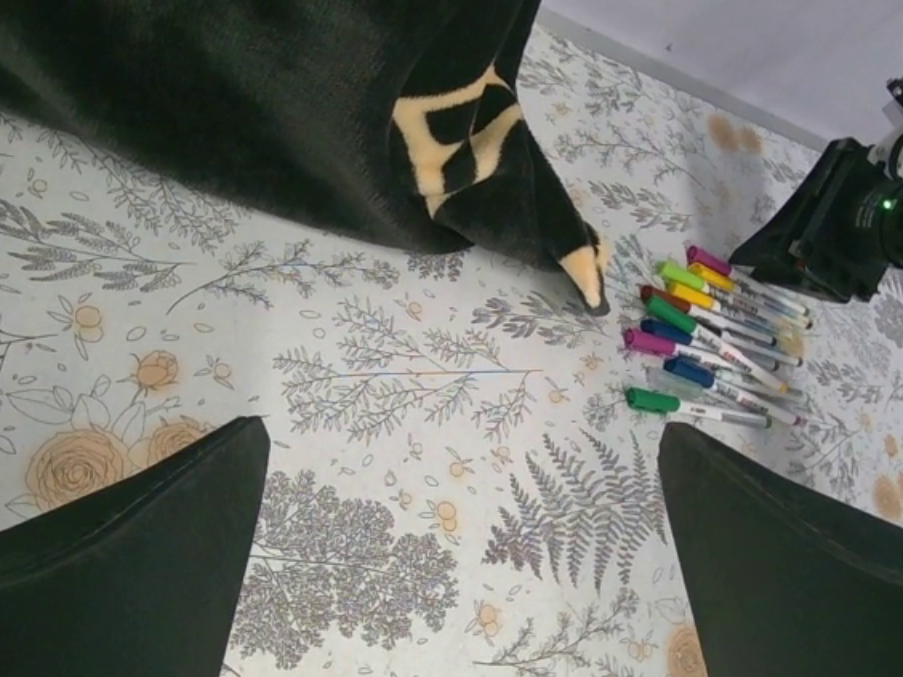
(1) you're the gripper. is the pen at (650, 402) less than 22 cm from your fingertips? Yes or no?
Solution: no
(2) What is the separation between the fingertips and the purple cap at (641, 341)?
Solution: 14.0 in
